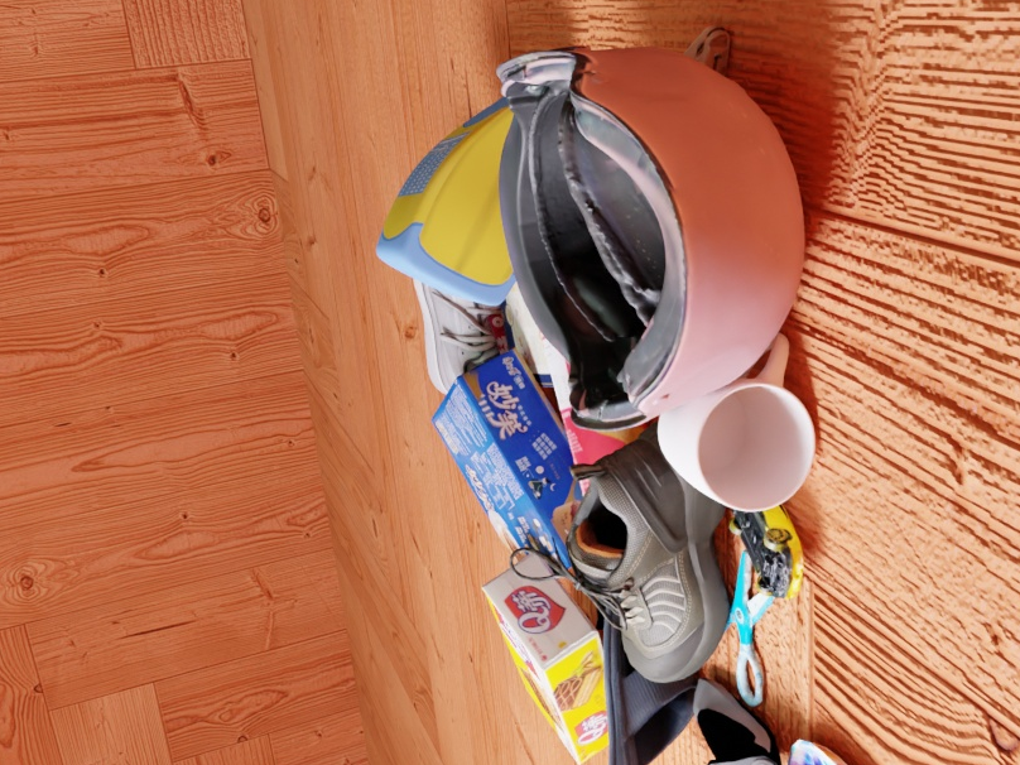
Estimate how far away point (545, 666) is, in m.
1.082
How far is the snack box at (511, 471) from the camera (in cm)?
112.6
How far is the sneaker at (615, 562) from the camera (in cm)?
85.7
